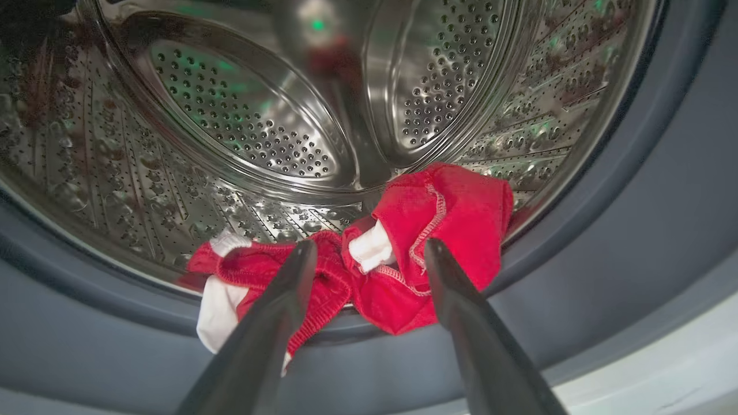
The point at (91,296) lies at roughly 15.9 cm from the camera.
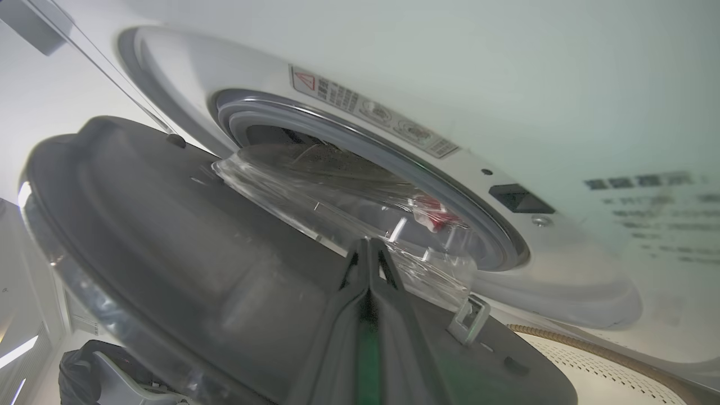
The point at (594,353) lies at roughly 32.7 cm from the camera.
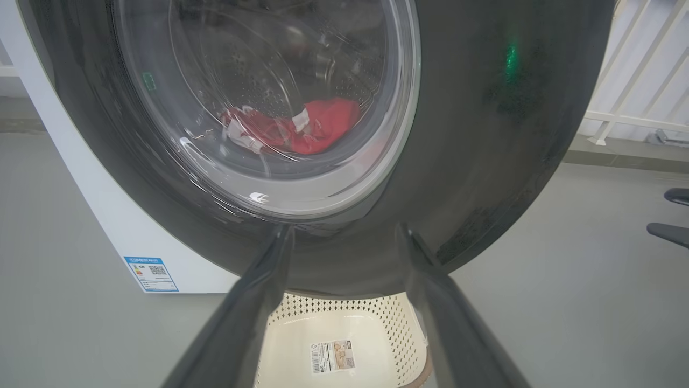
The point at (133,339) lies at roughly 47.3 cm from the camera.
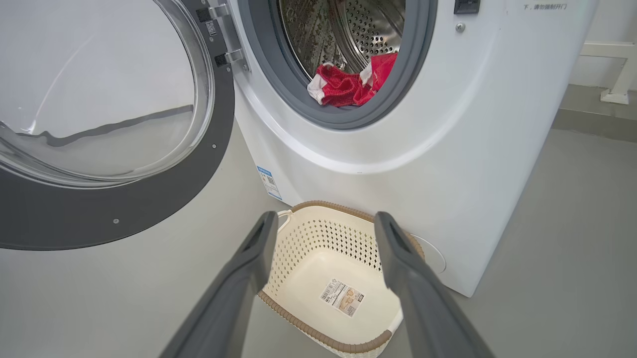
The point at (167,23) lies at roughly 38.3 cm from the camera.
